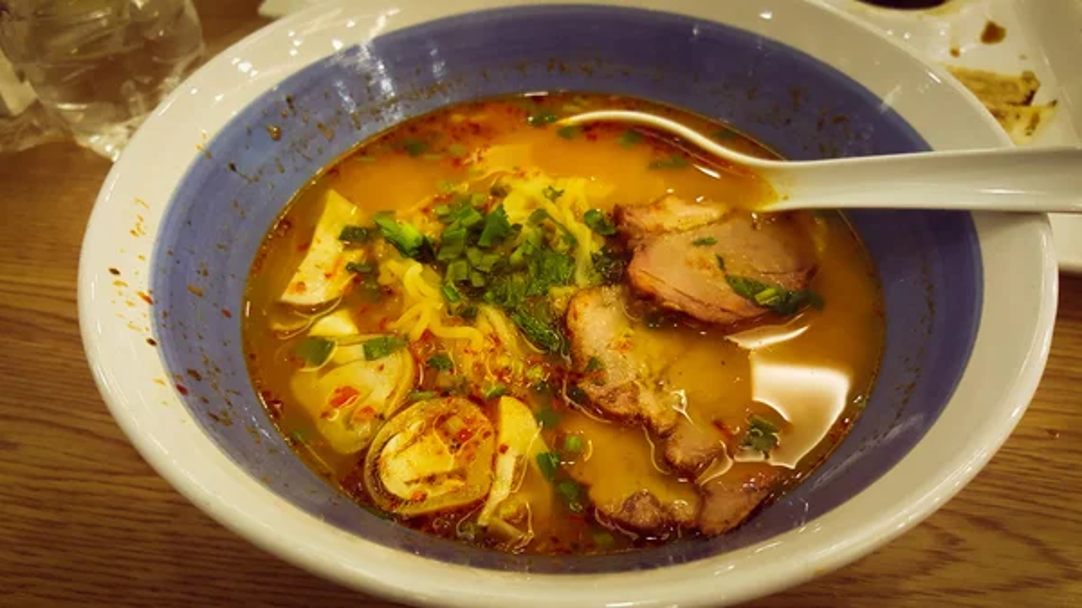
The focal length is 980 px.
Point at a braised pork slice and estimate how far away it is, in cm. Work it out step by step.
Position in the image: (713, 257)
Endpoints: (635, 251), (814, 266)
Span in pixels = √((814 - 635)² + (266 - 251)²) = 180 px
True span ≈ 5.2 cm
Depth = focal length · true span / span in pixels = 980 · 5.2 / 180 = 28.3 cm
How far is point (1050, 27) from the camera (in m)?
0.361
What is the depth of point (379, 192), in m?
0.314
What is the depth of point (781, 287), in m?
0.280
